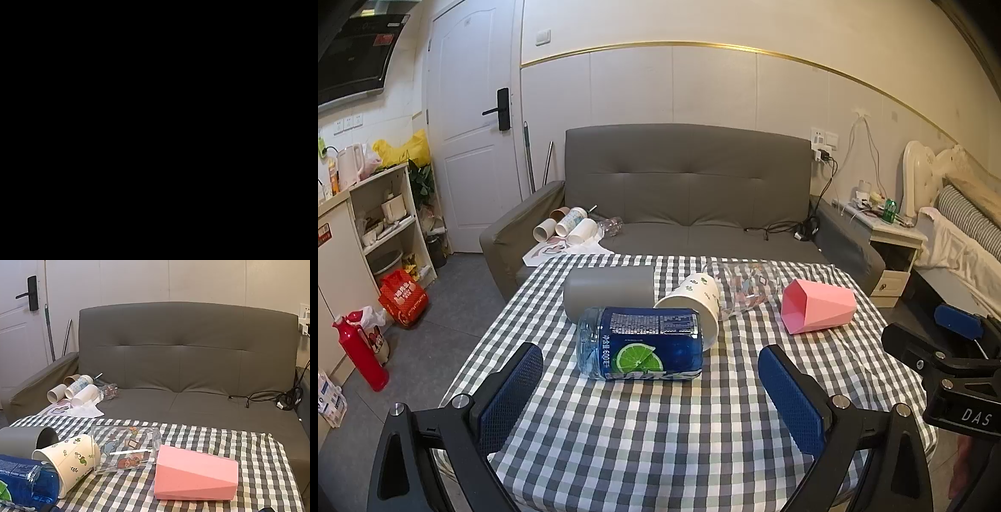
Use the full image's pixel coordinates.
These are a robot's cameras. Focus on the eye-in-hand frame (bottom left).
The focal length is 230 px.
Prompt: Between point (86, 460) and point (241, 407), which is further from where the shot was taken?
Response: point (241, 407)

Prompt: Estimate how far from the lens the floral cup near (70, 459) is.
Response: 26.6 centimeters

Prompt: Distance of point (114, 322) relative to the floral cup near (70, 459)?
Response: 102.8 centimeters

